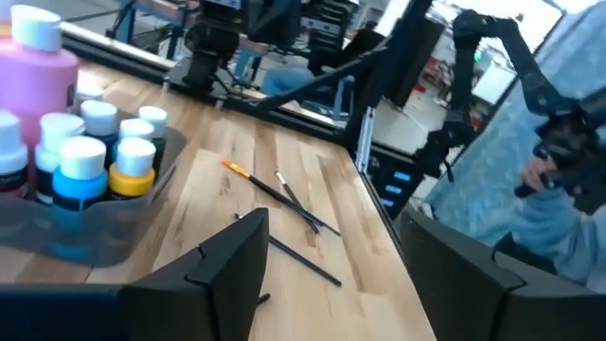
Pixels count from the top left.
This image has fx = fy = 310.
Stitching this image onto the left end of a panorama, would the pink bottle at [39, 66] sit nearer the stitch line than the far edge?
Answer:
no
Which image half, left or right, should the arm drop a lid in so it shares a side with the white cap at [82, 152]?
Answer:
left
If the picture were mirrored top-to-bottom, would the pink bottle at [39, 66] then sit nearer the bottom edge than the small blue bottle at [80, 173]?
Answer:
yes
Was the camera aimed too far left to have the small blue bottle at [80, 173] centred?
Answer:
no
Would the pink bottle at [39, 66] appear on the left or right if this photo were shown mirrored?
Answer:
right
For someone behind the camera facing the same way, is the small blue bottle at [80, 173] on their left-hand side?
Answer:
yes
